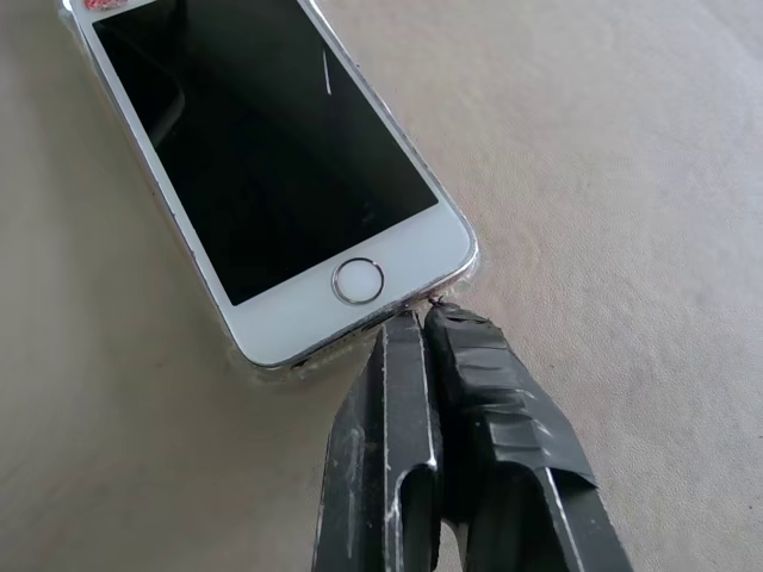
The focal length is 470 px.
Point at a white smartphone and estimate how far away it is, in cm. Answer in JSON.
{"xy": [324, 243], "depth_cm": 10.7}
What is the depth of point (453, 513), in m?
0.06
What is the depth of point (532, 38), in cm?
15.3
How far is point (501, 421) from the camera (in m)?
0.06
